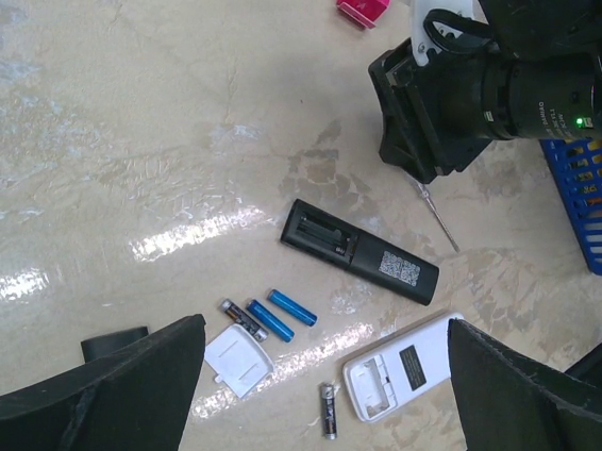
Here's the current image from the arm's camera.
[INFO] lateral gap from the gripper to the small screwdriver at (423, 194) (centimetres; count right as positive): 9
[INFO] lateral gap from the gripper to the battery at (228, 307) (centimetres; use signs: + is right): -8
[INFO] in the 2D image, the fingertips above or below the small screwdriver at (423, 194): below
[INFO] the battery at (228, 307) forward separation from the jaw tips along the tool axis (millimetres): 99
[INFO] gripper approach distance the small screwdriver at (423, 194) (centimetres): 24
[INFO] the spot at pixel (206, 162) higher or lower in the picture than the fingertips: higher
